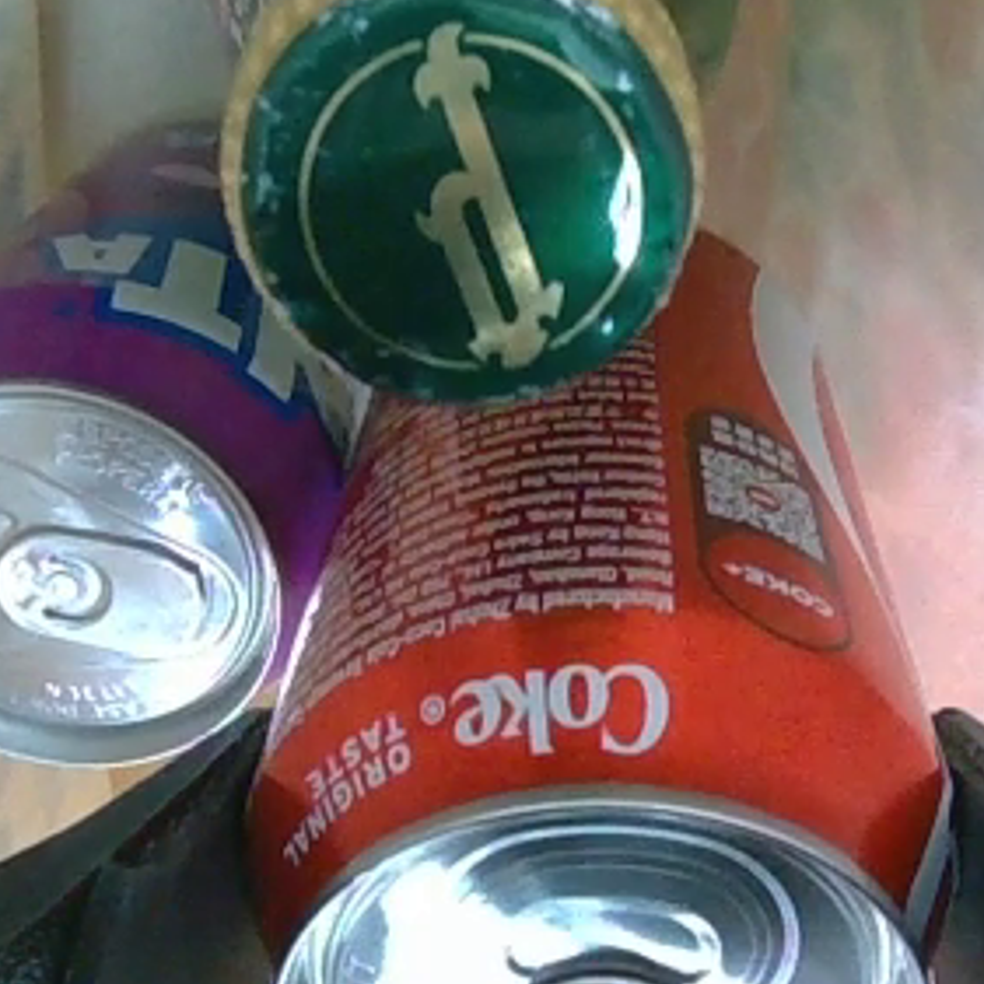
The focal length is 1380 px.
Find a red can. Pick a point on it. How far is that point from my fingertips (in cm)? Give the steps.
Where the fingertips would meet: at (604, 726), depth: about 14.9 cm
Red can: at (604, 803), depth: about 10.2 cm
Forward = object depth - fingertip depth = 10.2 - 14.9 = -4.7 cm
Right of the fingertips: about 0.0 cm
Down from the fingertips: about 0.0 cm
Distance = sqrt(forward^2 + right^2 + down^2) = sqrt((-4.7)^2 + 0.0^2 + 0.0^2) = 4.7 cm
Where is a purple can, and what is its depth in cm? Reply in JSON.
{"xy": [89, 467], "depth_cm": 15.9}
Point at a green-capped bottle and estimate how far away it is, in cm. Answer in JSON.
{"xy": [470, 29], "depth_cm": 7.0}
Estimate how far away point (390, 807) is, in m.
0.107
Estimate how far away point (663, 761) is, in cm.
10.5
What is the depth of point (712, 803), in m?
0.104
